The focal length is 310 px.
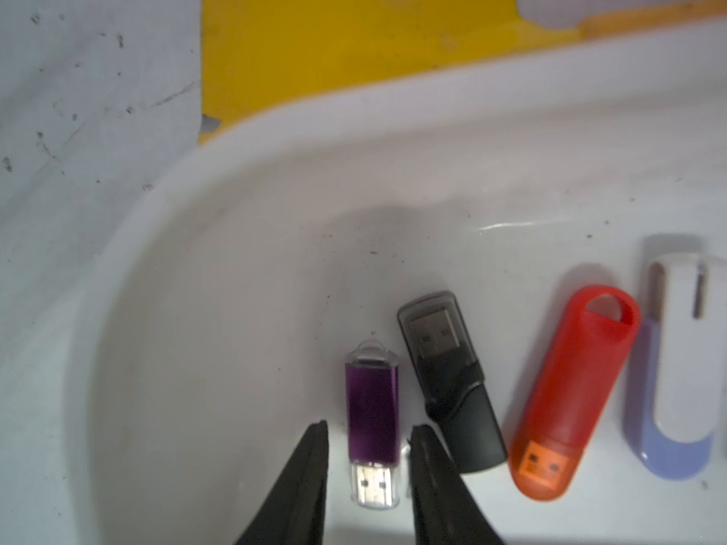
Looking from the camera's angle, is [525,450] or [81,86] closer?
[525,450]

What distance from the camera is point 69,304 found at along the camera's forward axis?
0.132m

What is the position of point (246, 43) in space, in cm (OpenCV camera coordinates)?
(-3.3, -6.0, 8.6)

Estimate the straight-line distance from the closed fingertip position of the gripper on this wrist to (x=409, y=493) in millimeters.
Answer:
32

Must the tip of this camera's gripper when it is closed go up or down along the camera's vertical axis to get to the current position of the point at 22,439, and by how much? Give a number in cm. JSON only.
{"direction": "down", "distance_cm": 2.2}

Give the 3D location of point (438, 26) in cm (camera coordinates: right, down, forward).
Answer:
(2.1, -6.5, 8.4)

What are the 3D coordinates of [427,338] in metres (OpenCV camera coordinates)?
(0.020, 0.019, 0.095)

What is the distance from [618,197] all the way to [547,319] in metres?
0.038

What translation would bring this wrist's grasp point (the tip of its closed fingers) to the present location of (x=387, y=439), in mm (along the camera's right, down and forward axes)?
(5, 2, 6)

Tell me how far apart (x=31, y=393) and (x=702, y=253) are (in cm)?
25.5

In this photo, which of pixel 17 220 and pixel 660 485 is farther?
pixel 17 220

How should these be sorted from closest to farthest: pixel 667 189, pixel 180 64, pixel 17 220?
pixel 667 189, pixel 180 64, pixel 17 220

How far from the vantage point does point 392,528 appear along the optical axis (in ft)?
0.371

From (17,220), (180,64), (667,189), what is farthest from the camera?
(17,220)

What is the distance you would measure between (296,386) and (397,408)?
1.51 inches

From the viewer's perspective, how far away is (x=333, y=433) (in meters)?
0.113

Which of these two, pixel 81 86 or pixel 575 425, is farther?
pixel 81 86

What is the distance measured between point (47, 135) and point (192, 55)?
69 mm

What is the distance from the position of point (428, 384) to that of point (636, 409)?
6.1cm

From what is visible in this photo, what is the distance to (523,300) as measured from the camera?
0.094 metres

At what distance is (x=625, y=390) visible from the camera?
0.093 meters

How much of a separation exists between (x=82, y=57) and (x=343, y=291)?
0.418 ft

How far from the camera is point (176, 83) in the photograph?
110mm

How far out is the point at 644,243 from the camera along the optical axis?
85mm

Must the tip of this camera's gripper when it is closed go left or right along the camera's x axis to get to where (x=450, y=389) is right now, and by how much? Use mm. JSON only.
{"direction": "right", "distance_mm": 24}

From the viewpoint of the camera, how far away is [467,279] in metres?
0.096

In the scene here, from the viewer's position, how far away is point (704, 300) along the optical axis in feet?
0.259
